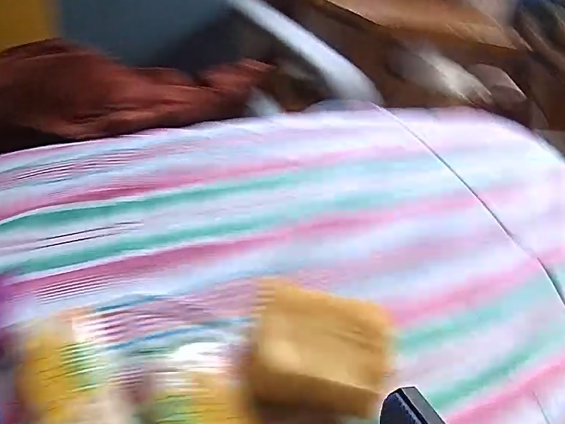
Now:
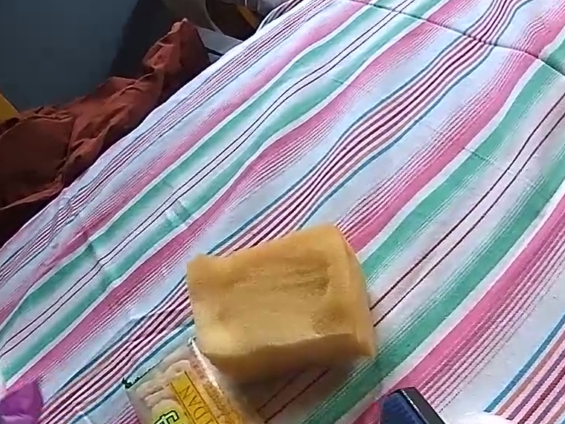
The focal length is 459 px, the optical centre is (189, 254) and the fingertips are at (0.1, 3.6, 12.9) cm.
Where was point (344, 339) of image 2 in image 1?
[368, 397]
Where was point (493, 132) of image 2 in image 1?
[495, 304]
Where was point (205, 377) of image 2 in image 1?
[230, 378]
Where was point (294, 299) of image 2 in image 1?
[343, 349]
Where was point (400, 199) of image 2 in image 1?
[413, 314]
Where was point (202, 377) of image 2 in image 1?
[228, 377]
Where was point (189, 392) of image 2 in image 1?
[210, 385]
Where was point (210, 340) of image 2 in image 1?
[276, 350]
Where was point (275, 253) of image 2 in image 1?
[342, 308]
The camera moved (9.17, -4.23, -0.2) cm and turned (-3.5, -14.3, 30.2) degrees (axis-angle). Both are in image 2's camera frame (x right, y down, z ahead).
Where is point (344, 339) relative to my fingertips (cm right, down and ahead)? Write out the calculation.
In image 1: (368, 397)
Lens distortion: too large to triangulate
Estimated depth ≈ 17.5 cm
Right of the camera ≈ 6.2 cm
Down from the camera ≈ 3.4 cm
From the fingertips = (right, down, depth) - fingertips = (6.2, 3.4, 17.5) - (0.1, 3.6, 12.9) = (6.1, -0.2, 4.6) cm
Would closing now pinch that exact spot? no
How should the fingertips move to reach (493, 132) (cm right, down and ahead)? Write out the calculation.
In image 1: (495, 304)
Lens distortion: too large to triangulate
Estimated depth ≈ 22.2 cm
Right of the camera ≈ 18.1 cm
Down from the camera ≈ -7.3 cm
From the fingertips = (right, down, depth) - fingertips = (18.1, -7.3, 22.2) - (0.1, 3.6, 12.9) = (18.0, -10.9, 9.3) cm
Would closing now pinch that exact spot? no
